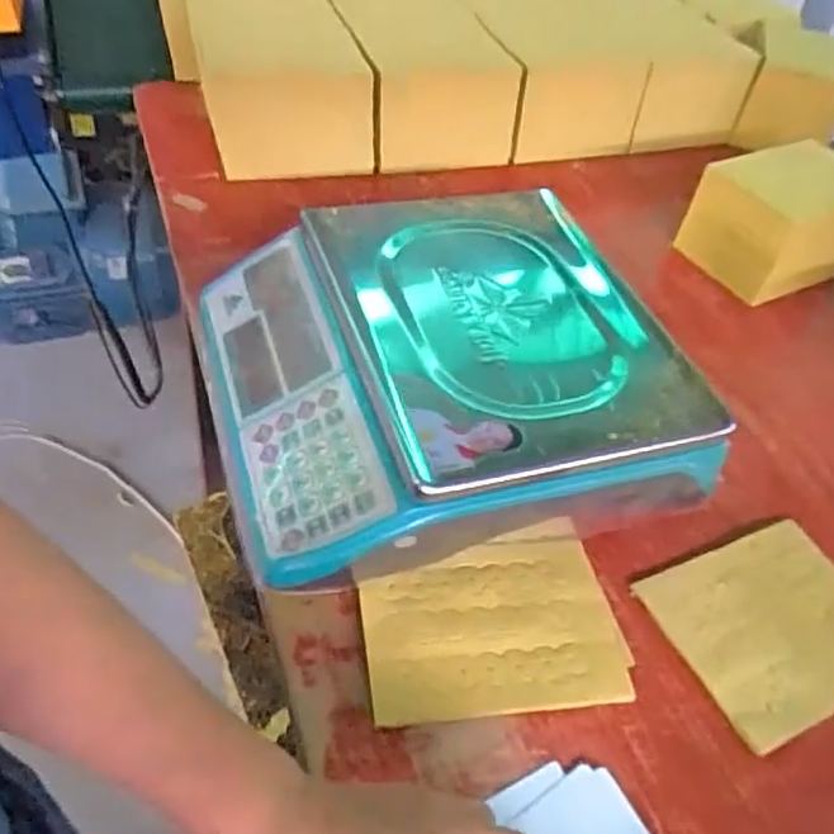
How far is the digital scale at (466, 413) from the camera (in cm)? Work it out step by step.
Opposite edges: (234, 517), (723, 403)
Actual span ≈ 37.9 cm
Apparent span = √((723 − 234)² + (517 − 403)²) = 502 px
Focal length ≈ 770 px
Distance = focal length × actual span ÷ apparent span = 770 × 37.9 ÷ 502 = 58.1 cm
